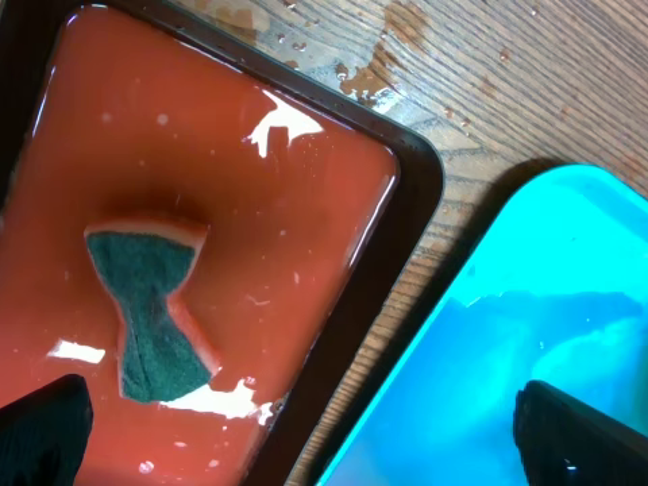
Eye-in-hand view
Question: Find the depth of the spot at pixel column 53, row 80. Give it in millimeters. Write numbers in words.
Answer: one hundred eighty-five millimetres

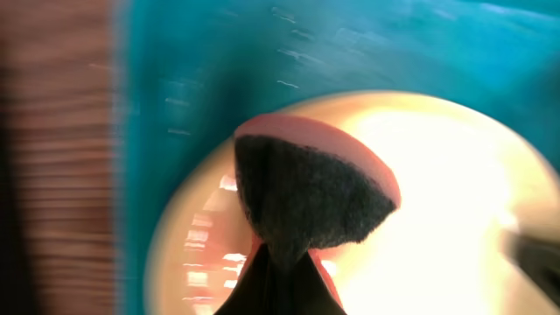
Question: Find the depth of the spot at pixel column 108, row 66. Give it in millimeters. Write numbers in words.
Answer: one hundred nineteen millimetres

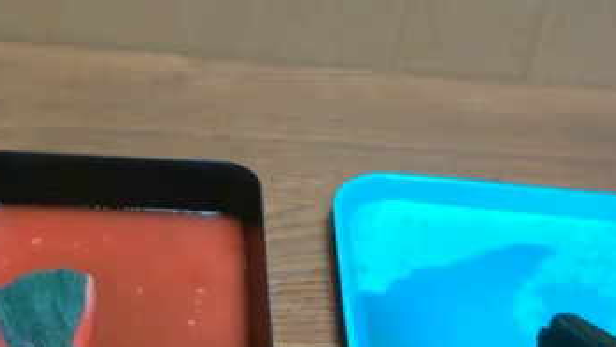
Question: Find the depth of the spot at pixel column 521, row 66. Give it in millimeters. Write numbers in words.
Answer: six hundred forty-four millimetres

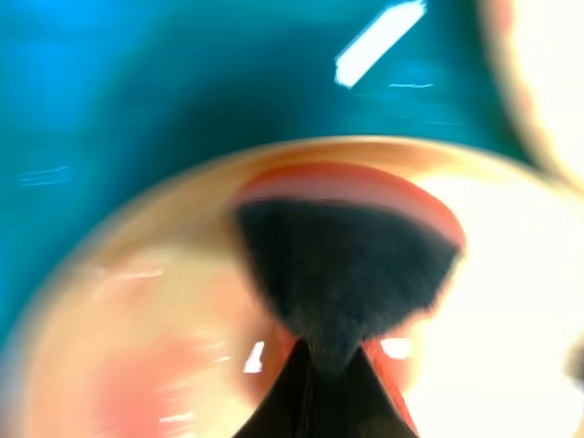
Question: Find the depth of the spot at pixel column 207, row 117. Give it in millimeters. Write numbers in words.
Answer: one hundred seven millimetres

